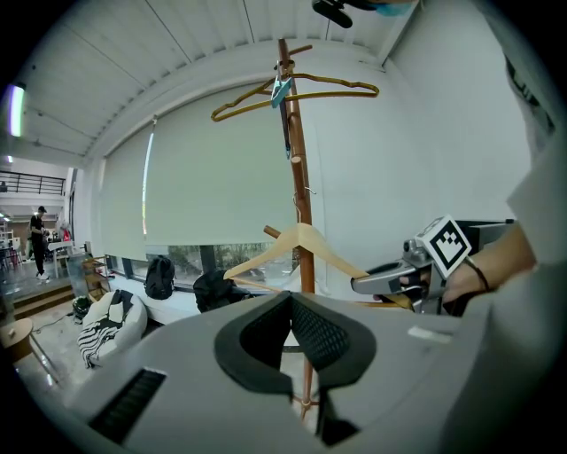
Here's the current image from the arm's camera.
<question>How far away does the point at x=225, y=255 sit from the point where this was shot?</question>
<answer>123.2 cm</answer>
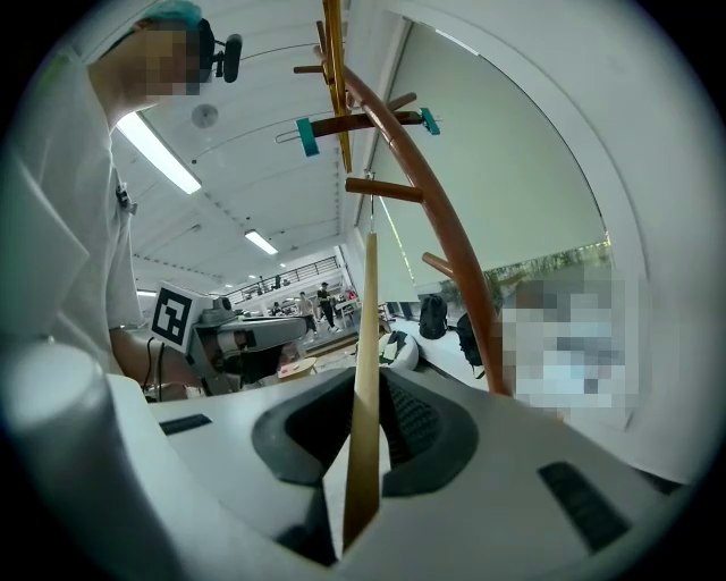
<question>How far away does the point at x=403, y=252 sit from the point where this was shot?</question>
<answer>206.0 cm</answer>
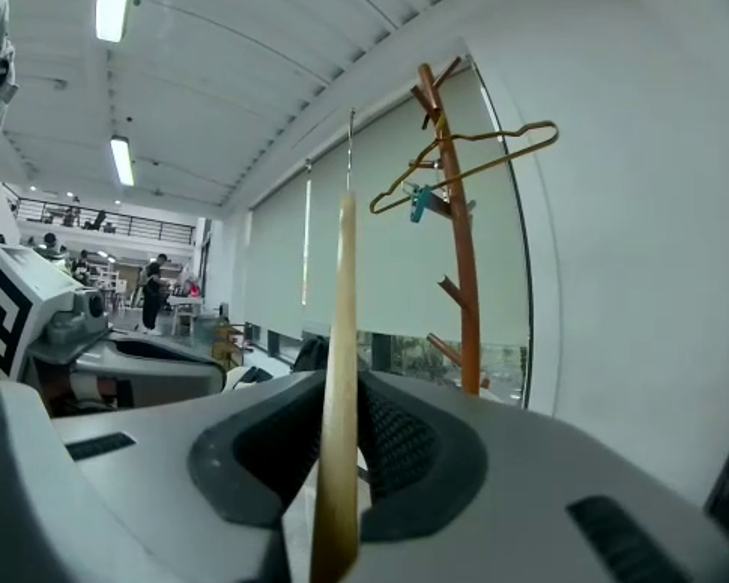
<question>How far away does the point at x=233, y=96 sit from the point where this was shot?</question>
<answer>145.4 cm</answer>
